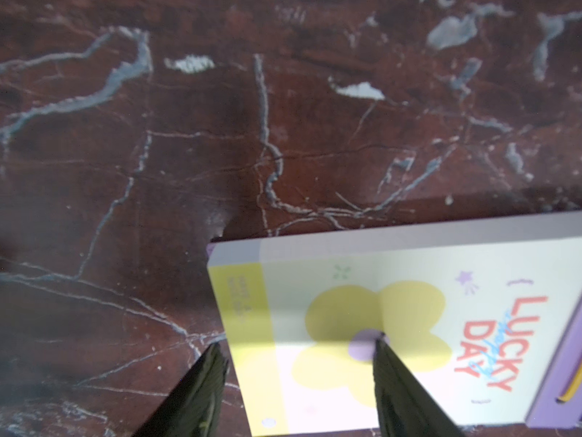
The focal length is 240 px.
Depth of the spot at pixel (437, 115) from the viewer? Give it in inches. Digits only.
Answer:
3.0
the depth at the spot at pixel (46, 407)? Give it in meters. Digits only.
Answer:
0.137
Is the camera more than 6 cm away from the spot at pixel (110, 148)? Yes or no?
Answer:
yes
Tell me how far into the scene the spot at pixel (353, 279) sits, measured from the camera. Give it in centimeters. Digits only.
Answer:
8.2
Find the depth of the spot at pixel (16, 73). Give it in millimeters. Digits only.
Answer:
73
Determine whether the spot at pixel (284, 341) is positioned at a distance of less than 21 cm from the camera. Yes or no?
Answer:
yes
